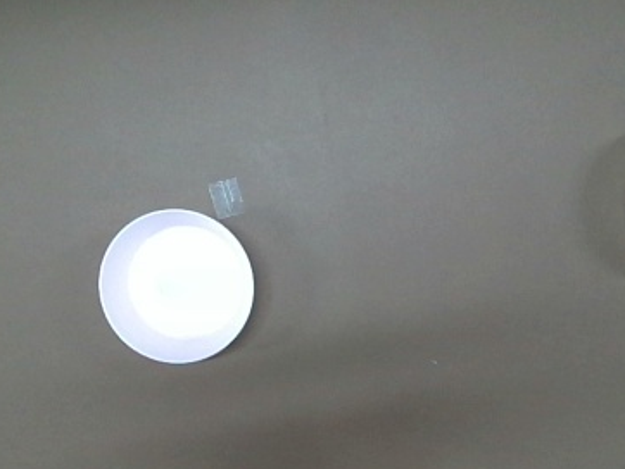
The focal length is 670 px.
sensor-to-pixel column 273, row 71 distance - 21.5 inches
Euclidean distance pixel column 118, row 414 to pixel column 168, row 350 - 3.0 inches
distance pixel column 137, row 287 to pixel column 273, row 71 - 8.1 inches
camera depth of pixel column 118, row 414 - 21.9 inches
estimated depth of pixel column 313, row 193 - 21.7 inches
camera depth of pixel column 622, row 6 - 21.6 inches
